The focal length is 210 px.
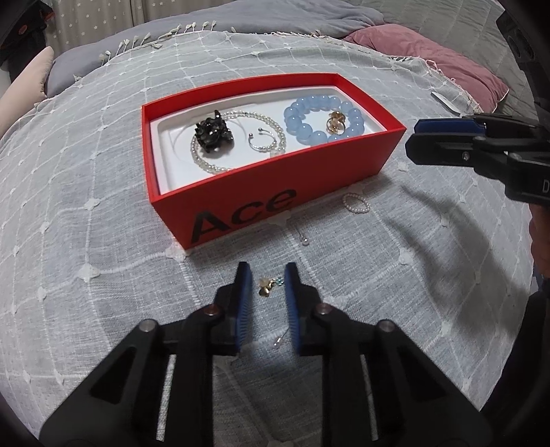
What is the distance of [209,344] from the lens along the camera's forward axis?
0.203 ft

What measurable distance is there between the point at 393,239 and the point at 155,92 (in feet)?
1.111

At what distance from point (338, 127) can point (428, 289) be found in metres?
0.141

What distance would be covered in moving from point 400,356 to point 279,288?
0.078 meters

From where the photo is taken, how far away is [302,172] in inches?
4.52

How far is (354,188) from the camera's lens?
0.162 meters

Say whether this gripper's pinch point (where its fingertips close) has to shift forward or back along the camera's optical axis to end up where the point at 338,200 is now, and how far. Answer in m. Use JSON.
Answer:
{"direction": "forward", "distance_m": 0.024}

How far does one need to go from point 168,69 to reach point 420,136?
1.373 feet

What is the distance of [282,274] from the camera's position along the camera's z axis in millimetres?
123

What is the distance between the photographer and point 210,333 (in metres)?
0.067

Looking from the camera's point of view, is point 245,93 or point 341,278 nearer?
point 341,278

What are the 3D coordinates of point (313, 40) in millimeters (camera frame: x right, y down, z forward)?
(156, -580, 504)

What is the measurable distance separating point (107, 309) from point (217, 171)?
0.374 ft

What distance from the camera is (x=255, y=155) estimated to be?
0.127 m

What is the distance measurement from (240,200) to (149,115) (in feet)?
0.315

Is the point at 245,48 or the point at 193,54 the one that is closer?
the point at 193,54

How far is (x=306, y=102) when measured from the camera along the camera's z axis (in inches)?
6.01

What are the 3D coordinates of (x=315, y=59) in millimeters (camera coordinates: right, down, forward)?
(103, -326, 343)

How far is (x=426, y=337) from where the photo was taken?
0.097m

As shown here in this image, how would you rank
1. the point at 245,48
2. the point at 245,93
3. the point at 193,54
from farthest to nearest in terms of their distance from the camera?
the point at 245,48
the point at 193,54
the point at 245,93

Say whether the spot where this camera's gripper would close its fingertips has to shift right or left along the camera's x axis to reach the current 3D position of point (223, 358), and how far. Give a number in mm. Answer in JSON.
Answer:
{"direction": "left", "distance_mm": 23}

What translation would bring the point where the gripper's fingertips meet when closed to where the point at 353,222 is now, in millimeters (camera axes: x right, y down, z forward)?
(64, -31, 15)

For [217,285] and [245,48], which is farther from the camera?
[245,48]

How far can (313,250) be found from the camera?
0.132m

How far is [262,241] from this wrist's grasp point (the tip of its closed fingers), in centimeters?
2.0

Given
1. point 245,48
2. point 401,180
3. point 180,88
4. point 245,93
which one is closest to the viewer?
point 245,93

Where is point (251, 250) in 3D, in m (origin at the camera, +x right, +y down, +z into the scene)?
(-0.009, 0.021, 0.131)
